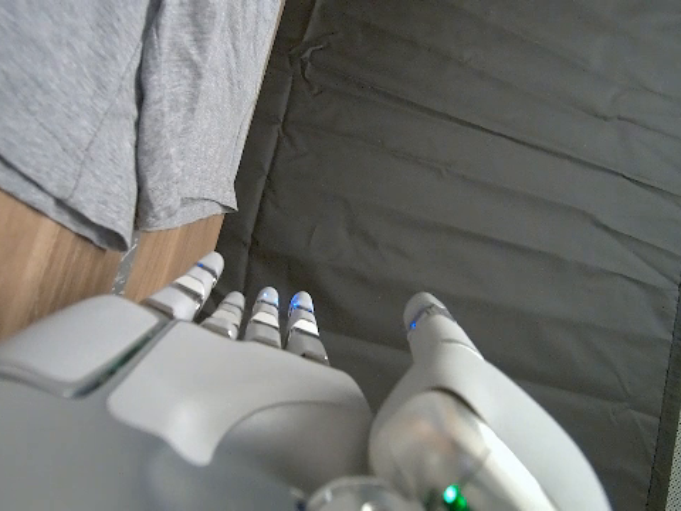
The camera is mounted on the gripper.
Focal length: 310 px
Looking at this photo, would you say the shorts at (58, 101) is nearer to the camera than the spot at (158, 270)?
yes

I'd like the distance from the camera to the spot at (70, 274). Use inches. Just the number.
5.8

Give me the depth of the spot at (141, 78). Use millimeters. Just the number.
164

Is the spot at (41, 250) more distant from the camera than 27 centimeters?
no

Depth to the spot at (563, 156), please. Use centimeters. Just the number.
60.8

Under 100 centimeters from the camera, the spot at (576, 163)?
yes

